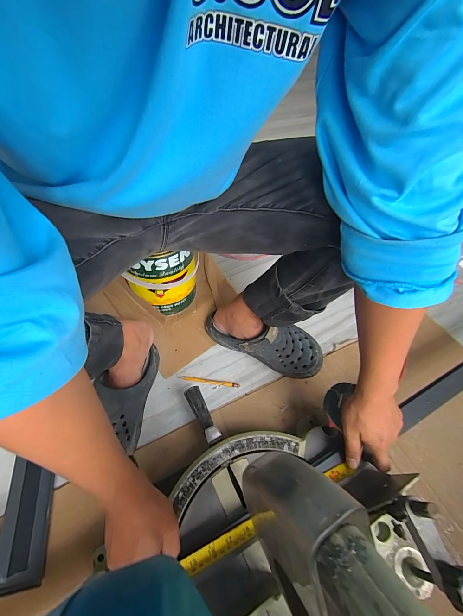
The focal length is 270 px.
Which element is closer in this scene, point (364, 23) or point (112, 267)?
point (364, 23)

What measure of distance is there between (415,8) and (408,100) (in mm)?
43

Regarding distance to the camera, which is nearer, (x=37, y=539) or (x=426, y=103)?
(x=426, y=103)

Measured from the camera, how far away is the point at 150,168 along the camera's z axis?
222 mm

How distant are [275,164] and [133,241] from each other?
0.686 feet

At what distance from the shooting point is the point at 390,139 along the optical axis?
0.626 ft

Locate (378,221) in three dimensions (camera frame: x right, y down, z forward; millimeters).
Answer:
(129, -76, 234)

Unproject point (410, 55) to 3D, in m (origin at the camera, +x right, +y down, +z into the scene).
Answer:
(0.110, -0.155, 0.163)

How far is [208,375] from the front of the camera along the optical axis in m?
0.592

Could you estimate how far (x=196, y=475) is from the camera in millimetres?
417

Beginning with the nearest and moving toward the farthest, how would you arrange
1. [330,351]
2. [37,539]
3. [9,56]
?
[9,56], [37,539], [330,351]

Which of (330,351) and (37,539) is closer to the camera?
(37,539)

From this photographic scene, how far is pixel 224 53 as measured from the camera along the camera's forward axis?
6.73 inches

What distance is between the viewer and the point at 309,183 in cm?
31.7

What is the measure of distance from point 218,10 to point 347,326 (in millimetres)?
645

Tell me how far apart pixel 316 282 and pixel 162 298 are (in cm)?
35.9

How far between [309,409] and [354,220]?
1.363 ft

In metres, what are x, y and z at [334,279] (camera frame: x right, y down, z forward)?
(0.146, -0.040, 0.378)

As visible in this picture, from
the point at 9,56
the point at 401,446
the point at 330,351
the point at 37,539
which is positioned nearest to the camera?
the point at 9,56

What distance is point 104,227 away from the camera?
307mm

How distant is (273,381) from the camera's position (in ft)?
1.937

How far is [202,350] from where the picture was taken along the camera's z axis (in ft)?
2.030

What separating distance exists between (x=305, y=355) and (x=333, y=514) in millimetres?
472
